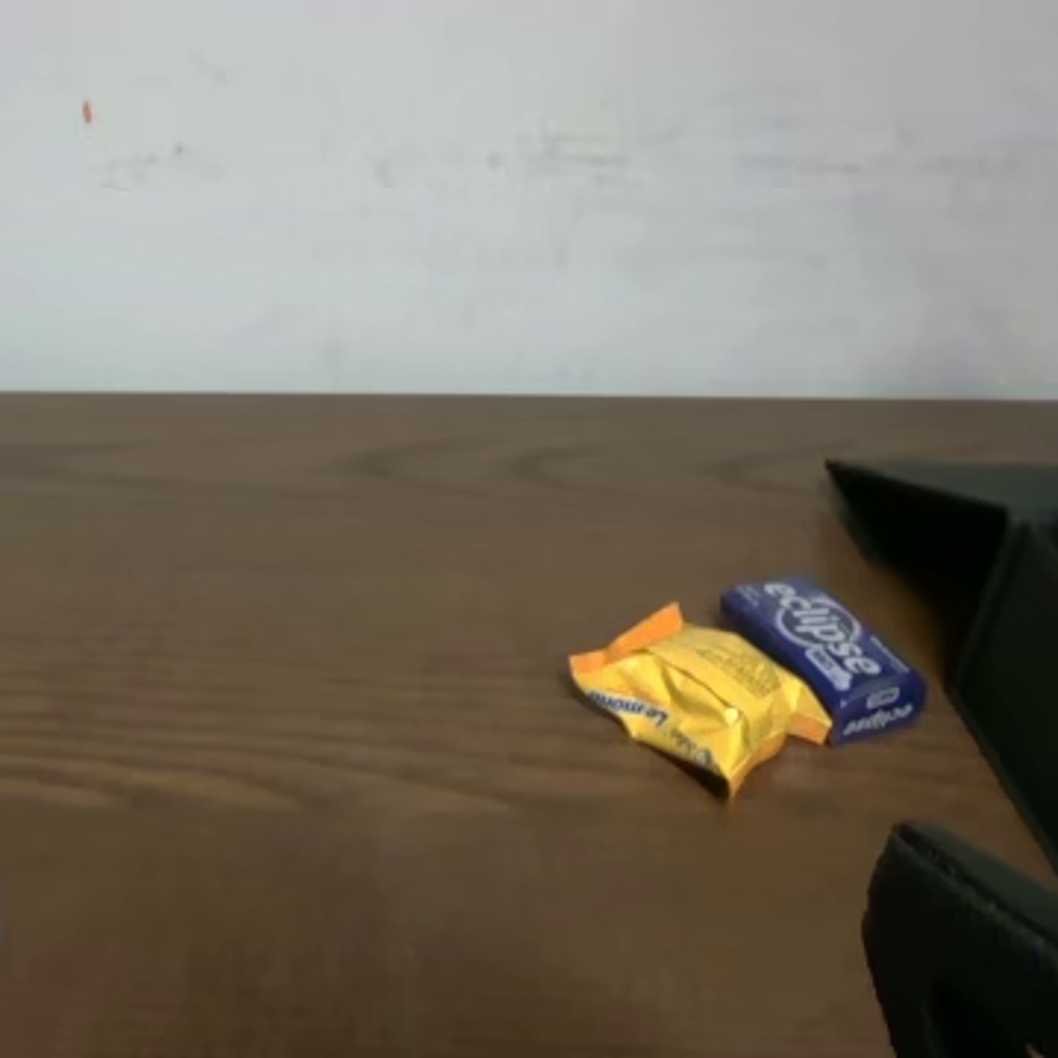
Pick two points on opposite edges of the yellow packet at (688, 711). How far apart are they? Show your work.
Actual span ≈ 5.1 cm
Endpoints: (660, 751), (741, 640)
Apparent span = √((741 − 660)² + (751 − 640)²) = 137 px
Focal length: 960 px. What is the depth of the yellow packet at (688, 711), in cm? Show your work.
Distance = focal length × actual span ÷ apparent span = 960 × 5.1 ÷ 137 = 35.7 cm
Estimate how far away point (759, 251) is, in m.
0.567
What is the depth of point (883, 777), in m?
0.332
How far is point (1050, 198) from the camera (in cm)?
54.7
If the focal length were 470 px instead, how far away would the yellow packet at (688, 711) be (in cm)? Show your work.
Distance = focal length × actual span ÷ apparent span = 470 × 5.1 ÷ 137 = 17.5 cm
